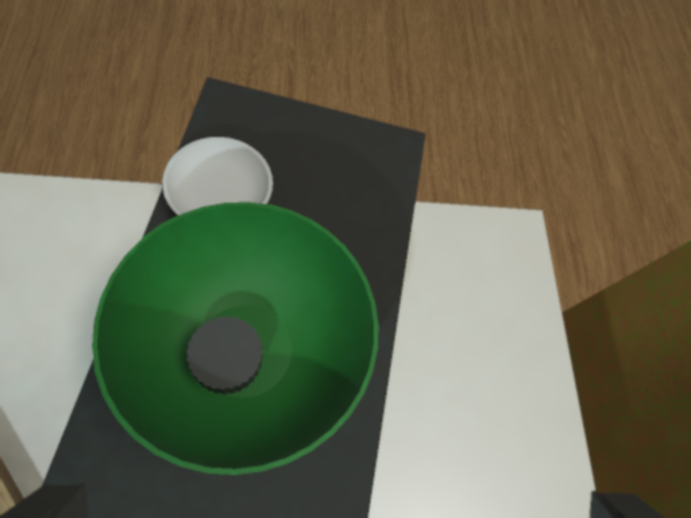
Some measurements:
Say the depth of the spot at pixel column 678, row 343. I need it in cm. No need to be exact.
Roughly 62 centimetres from the viewpoint.
Is the cap at column 224, row 355 less than 20 centimetres out from the lens?
No
Of the two, the spot at pixel column 42, row 6 and the bowl at column 261, row 288, which one is farther back?
That would be the spot at pixel column 42, row 6.
